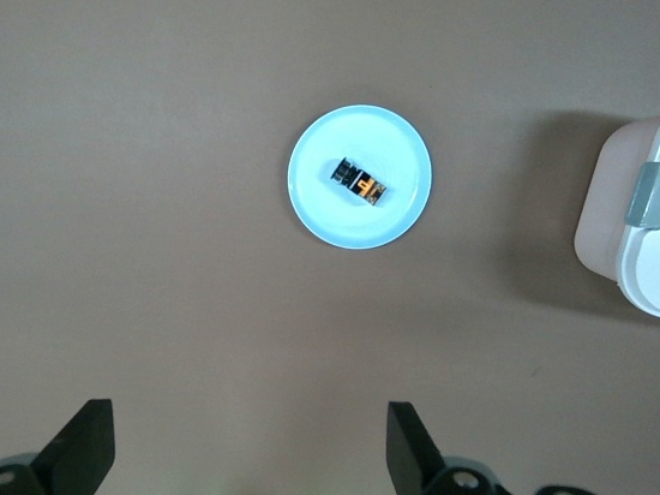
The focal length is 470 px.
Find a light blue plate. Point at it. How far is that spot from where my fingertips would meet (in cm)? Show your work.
Where the fingertips would meet: pixel (250, 427), depth ≈ 16.4 cm
Light blue plate: pixel (315, 213), depth ≈ 62.7 cm
Forward = object depth - fingertip depth = 62.7 - 16.4 = 46.3 cm
Right of the fingertips ≈ 5.8 cm
Down from the fingertips ≈ -11.4 cm
Distance = √(forward² + right² + down²) = √(46.3² + 5.8² + (-11.4)²) = 48.0 cm
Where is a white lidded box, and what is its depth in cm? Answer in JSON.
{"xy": [617, 216], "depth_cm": 51.6}
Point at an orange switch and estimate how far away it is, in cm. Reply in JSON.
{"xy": [361, 182], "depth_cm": 58.5}
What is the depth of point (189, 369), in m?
0.686
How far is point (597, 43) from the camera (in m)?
0.578
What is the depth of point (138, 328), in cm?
68.0
